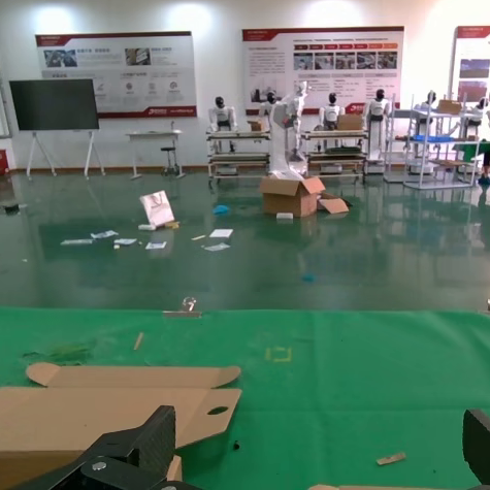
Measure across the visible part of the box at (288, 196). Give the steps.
Real size ≈ 59.4 cm
Edges: (263, 196), (316, 197)
Apparent size = sqrt((316 - 263)^2 + (197 - 196)^2) = 53 px
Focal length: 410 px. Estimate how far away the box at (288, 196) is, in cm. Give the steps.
Distance = focal length * real size / apparent size = 410 * 59.4 / 53 = 459.5 cm
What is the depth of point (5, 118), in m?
7.078
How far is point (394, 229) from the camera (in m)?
4.165
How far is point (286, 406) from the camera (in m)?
0.516
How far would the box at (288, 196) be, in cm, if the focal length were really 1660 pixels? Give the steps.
Distance = focal length * real size / apparent size = 1660 * 59.4 / 53 = 1860.5 cm
